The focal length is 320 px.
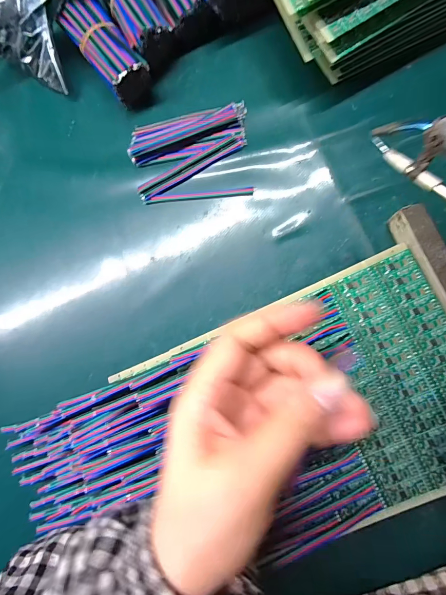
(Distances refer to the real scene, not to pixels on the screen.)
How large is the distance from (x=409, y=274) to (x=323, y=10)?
19.6 centimetres

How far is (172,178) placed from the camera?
28.3 centimetres

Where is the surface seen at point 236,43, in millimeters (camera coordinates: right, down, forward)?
(12, -230, 288)

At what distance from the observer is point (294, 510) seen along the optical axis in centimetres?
22.4

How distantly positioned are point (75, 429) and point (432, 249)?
298mm

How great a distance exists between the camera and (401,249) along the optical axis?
9.24 inches

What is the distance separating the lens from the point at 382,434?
0.738 ft

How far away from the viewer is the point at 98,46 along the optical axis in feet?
0.870

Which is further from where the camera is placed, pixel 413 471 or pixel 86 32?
pixel 86 32

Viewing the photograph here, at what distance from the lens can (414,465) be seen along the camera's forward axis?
0.221 metres

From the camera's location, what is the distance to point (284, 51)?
0.926ft

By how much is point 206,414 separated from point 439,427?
0.572 ft

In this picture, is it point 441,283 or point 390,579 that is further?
point 390,579

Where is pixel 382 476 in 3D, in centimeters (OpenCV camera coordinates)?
(11.1, 12.4, 22.3)

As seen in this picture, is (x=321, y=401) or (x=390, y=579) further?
(x=390, y=579)

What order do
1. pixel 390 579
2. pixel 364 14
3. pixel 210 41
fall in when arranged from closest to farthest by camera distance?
1. pixel 364 14
2. pixel 390 579
3. pixel 210 41

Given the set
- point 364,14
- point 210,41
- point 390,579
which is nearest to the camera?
point 364,14

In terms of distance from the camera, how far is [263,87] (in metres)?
0.283

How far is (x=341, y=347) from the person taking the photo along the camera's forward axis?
234 millimetres

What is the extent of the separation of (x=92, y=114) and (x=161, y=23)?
98 millimetres

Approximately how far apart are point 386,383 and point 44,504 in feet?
0.930

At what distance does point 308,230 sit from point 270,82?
0.140 meters

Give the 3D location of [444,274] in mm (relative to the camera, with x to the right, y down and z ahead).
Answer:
(154, -16, 221)
